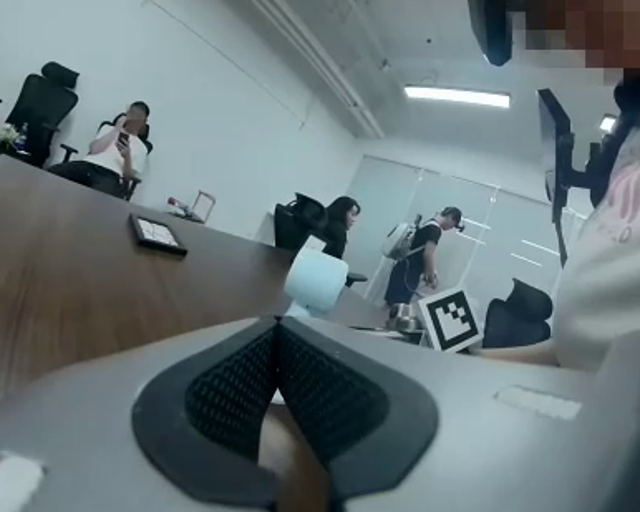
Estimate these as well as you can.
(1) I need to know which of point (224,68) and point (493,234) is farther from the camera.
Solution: point (493,234)
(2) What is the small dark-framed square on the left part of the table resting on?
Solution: It is lying on the brown wooden tabletop.
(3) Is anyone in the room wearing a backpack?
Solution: Yes, the person standing by the glass.
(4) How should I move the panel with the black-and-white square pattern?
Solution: Hold it by its white edges and avoid covering or scratching the printed pattern.
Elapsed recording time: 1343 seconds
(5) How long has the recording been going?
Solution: The recording has been going for 1343 seconds.
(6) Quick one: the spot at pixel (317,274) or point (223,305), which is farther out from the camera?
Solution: point (223,305)
